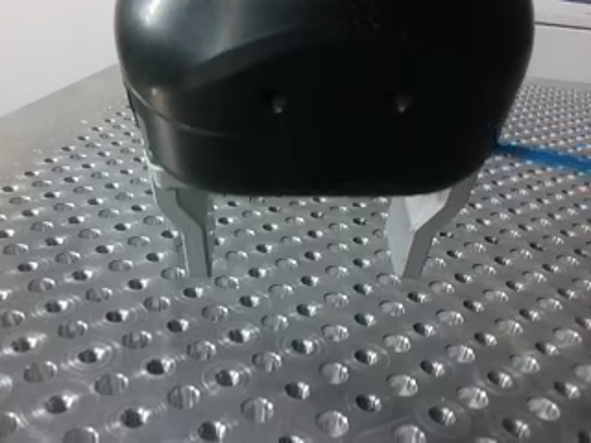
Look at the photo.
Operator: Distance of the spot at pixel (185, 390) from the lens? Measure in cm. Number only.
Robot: 15.2
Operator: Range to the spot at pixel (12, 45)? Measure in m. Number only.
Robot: 1.181
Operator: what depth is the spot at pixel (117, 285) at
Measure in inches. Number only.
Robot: 7.6
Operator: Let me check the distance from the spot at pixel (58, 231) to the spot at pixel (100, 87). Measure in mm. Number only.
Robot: 240
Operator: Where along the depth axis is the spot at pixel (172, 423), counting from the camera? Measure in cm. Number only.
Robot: 14.0
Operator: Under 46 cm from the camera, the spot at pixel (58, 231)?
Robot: yep
